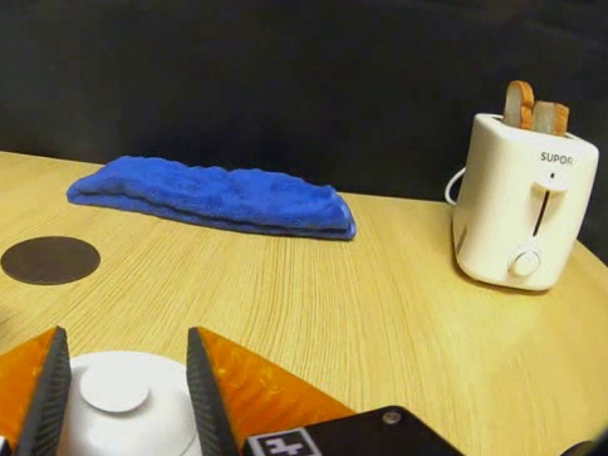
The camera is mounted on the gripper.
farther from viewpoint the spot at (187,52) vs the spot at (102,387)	The spot at (187,52).
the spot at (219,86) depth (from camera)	50 centimetres.
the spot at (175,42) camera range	47 centimetres.
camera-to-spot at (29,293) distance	26 centimetres.
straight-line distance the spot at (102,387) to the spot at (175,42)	51 centimetres.
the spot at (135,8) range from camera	44 centimetres.
